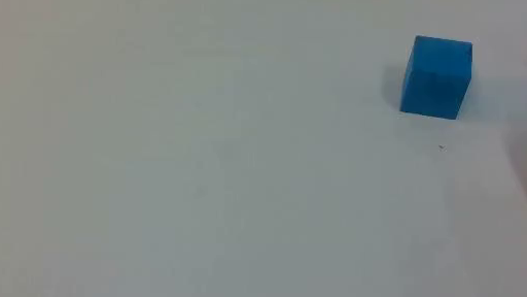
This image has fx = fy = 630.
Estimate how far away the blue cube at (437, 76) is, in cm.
55.0
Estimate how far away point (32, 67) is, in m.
0.627
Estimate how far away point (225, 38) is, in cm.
65.7
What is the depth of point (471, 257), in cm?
47.6
